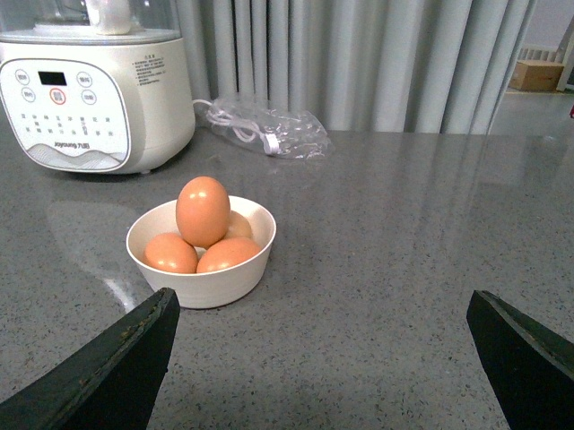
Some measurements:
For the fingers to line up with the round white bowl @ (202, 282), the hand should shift 2.7 inches left.
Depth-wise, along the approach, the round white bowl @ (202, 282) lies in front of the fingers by 4.6 inches.
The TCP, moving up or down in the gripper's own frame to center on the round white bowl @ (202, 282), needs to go 3.7 inches down.
